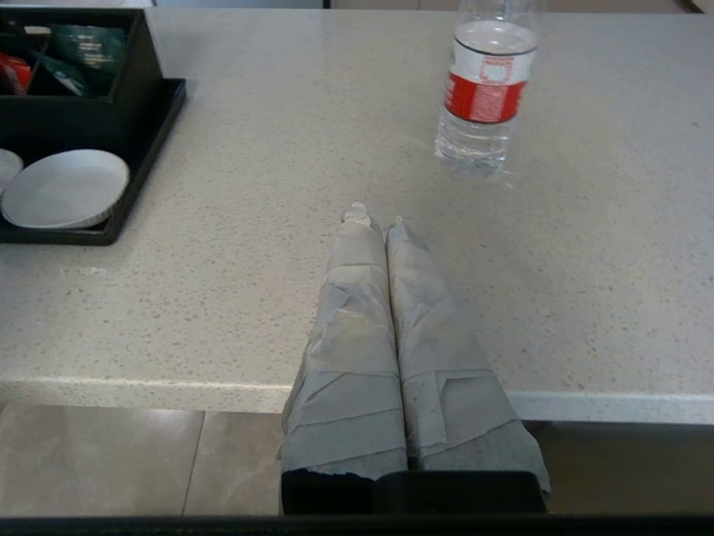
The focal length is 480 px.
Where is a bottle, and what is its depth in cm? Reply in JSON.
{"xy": [497, 39], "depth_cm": 36.2}
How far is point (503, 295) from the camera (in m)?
0.358
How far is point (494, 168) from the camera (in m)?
0.444
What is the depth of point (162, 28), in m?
0.642
